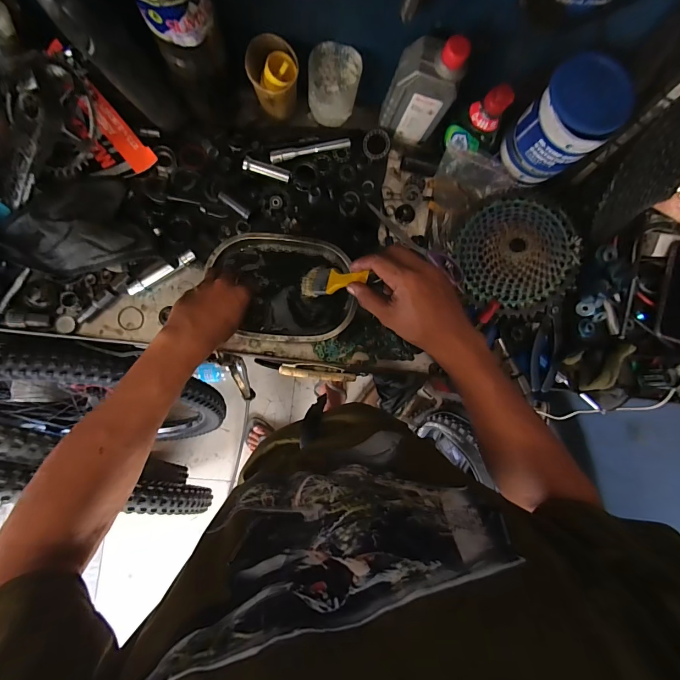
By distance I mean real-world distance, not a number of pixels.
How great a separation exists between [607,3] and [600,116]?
10.8 cm

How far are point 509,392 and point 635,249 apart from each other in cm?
39.2

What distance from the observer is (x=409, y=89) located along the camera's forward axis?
471 millimetres

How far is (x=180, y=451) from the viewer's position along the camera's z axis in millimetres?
1332

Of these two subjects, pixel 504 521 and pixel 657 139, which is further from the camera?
pixel 657 139

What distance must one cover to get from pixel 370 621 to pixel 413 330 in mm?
257

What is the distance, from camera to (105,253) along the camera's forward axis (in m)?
0.501

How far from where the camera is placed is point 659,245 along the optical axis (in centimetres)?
56.6

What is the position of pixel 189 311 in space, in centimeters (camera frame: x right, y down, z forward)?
(-17.0, -3.3, 41.3)

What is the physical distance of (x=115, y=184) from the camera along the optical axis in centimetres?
51.5

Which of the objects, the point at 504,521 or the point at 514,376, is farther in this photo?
the point at 514,376

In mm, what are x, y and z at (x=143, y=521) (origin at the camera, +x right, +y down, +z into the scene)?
(-743, 685, 1381)

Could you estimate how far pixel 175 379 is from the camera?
388 millimetres

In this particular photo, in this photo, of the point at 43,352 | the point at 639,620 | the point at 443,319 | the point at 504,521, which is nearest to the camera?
the point at 639,620

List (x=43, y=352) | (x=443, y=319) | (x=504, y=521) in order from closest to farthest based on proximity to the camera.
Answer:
(x=504, y=521), (x=443, y=319), (x=43, y=352)

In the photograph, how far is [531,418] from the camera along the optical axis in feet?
1.282

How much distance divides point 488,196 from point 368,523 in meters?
0.526

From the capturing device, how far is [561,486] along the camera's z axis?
373mm

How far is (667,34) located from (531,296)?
0.316 m

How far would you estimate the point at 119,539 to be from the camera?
1.325 meters

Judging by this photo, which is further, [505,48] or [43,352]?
[43,352]

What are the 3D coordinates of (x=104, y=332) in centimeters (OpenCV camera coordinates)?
(-34.2, -1.1, 52.9)

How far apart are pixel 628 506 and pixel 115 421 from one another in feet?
3.685
